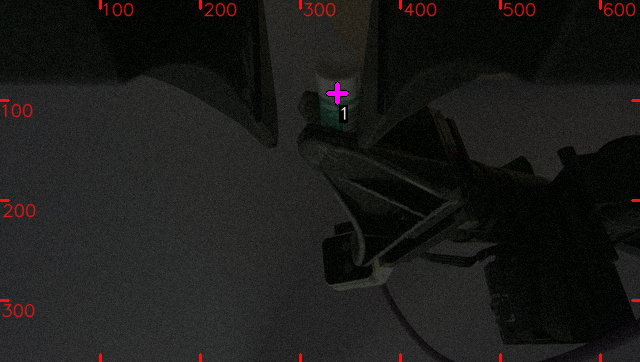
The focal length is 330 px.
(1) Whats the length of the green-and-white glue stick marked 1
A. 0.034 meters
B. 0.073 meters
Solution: A.
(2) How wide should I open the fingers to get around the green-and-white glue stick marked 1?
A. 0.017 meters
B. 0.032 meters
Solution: A.
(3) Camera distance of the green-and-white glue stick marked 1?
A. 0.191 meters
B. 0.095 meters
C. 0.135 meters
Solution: C.
